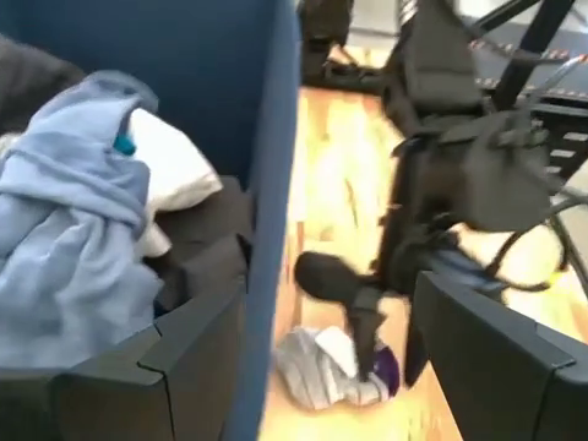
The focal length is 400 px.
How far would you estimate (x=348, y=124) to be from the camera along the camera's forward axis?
682mm

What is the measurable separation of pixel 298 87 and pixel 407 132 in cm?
10.1

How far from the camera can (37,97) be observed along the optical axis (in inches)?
12.73

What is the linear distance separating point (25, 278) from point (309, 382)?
0.814ft

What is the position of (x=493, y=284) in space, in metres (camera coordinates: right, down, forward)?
(0.140, 0.045, 0.275)

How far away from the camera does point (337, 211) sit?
0.541 metres

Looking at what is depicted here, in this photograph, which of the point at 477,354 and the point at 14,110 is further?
the point at 14,110

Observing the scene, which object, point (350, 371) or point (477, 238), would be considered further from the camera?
point (477, 238)

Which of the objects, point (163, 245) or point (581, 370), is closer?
point (581, 370)

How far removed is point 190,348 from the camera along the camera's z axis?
0.066 metres

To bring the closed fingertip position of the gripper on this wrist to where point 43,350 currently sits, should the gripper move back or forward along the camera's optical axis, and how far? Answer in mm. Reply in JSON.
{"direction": "forward", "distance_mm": 101}

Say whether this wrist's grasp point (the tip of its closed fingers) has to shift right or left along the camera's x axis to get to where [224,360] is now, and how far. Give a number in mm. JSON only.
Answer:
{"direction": "left", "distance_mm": 26}

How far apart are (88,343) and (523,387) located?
0.694ft

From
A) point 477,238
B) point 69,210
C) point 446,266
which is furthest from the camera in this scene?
point 477,238

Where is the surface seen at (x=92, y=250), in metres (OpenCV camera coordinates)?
(-0.106, 0.016, 0.209)

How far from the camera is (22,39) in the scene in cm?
40.1

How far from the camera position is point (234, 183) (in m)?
0.329

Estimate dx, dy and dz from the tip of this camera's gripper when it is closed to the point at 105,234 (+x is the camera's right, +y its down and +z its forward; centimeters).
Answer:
(-11.4, -1.2, 10.8)

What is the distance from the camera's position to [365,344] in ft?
1.113

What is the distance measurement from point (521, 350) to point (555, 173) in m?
0.953

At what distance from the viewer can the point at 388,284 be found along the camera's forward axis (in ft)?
1.096

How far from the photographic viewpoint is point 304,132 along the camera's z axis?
25.50 inches

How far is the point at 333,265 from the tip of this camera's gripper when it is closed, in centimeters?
21.2

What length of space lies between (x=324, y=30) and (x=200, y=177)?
1.516 ft

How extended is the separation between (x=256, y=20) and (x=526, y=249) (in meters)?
0.454

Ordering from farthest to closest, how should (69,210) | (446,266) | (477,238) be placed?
(477,238) → (446,266) → (69,210)

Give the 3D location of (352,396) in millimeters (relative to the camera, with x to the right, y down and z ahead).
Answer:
(54, 162, 361)
